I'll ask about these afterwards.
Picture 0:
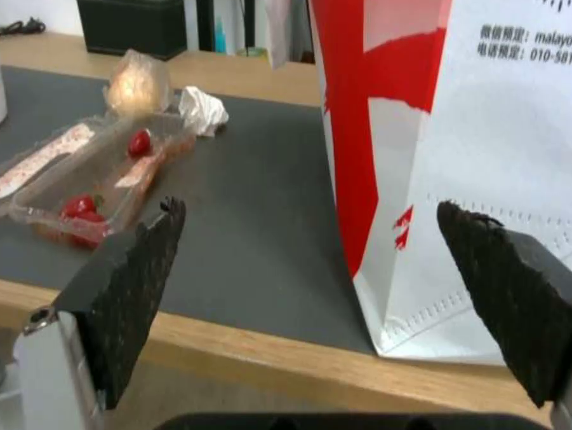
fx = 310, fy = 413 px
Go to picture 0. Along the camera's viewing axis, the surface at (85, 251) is 11.0 inches out.
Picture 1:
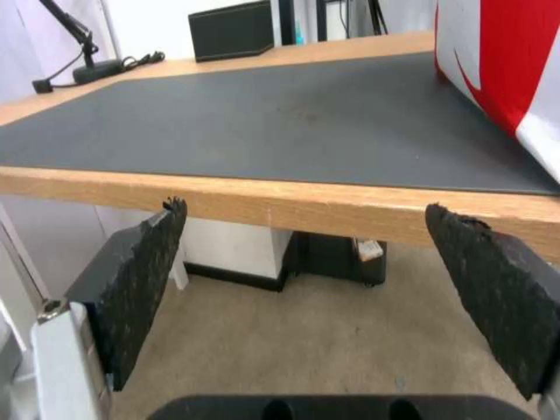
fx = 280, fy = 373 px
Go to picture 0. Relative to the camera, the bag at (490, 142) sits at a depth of 6.7 inches.
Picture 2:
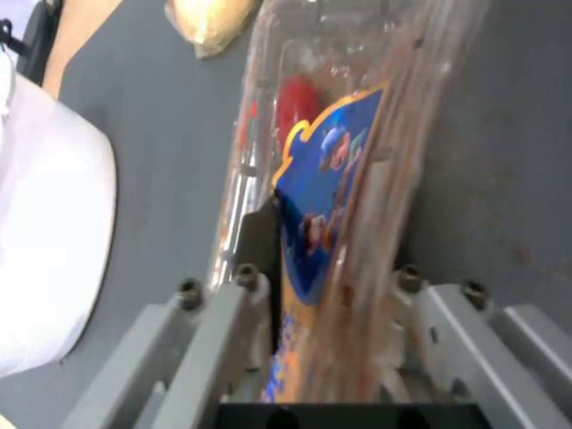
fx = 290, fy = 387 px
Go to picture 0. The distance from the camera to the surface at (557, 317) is 3.0 inches.
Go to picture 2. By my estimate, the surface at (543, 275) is 3.7 inches from the camera.
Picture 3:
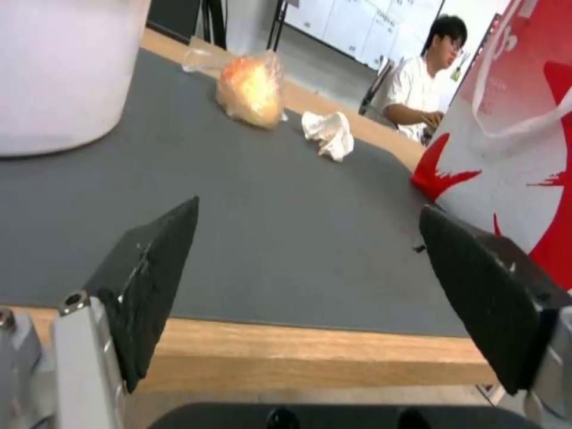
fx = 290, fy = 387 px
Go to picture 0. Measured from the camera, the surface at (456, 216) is 4.5 inches away.
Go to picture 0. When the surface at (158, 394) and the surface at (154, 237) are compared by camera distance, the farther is the surface at (158, 394).
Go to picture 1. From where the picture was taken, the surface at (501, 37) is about 7.6 inches away.
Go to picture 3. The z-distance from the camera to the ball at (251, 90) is 14.5 inches.
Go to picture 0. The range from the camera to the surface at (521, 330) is 3.4 inches.
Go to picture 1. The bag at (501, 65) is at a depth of 7.8 inches.
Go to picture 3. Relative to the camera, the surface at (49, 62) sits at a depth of 6.1 inches.
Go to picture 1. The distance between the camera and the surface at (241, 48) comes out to 29.7 inches.
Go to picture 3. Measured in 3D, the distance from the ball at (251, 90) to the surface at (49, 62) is 9.3 inches.
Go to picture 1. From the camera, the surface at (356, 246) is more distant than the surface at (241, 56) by 18.9 inches.
